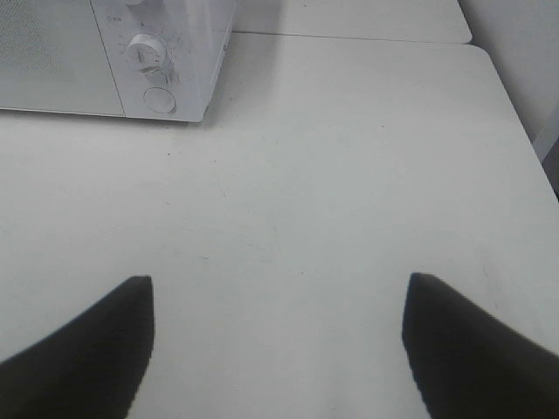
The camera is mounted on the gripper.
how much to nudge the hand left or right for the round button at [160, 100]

The lateral move that lines the hand up with the round button at [160, 100] is 5.1 inches left.

